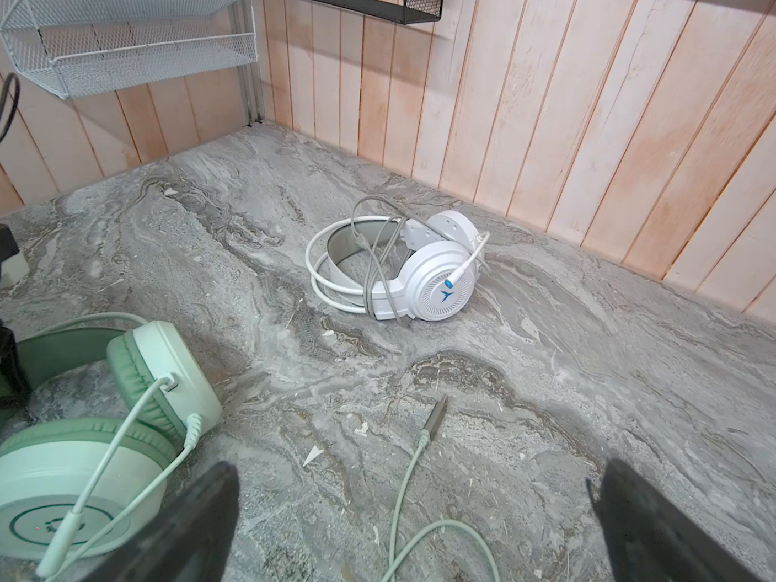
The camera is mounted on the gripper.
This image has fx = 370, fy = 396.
- sideways and up-down TCP shift to the mint green headphones at (6, 514): left: 9.2 inches; down: 5.0 inches
- remaining TCP advance to the mint green headphones at (6, 514): 2.8 inches
- side shift to align with the white headphones at (429, 291): right: 0.7 inches
- remaining TCP advance to the white headphones at (429, 291): 11.7 inches
